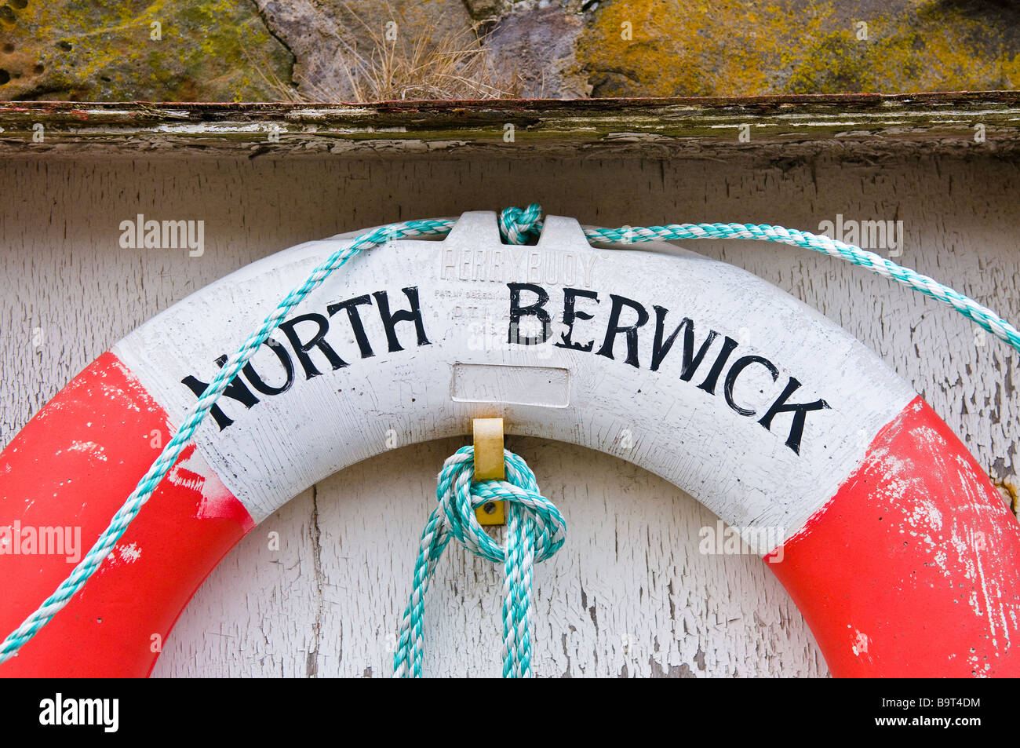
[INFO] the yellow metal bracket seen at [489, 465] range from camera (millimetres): 652
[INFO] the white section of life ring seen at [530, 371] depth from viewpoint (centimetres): 65.3
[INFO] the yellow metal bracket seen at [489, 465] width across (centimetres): 2.0
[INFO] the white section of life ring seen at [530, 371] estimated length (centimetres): 50.6
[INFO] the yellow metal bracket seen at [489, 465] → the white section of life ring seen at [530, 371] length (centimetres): 6.5
